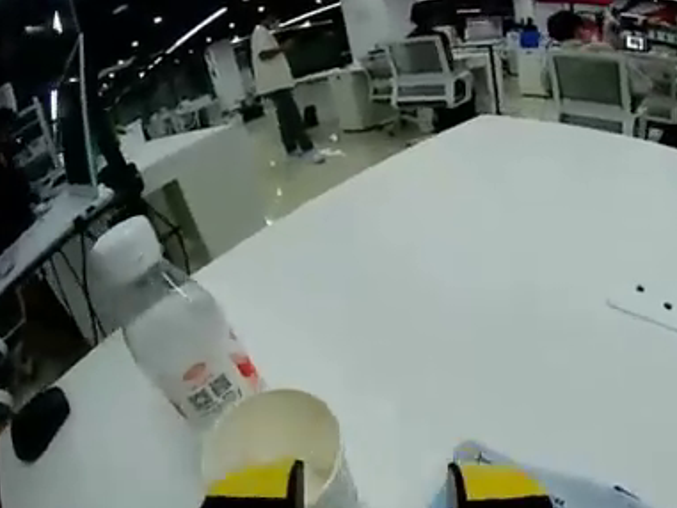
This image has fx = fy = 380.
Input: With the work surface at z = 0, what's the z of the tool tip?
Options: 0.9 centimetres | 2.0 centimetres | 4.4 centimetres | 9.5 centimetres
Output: 9.5 centimetres
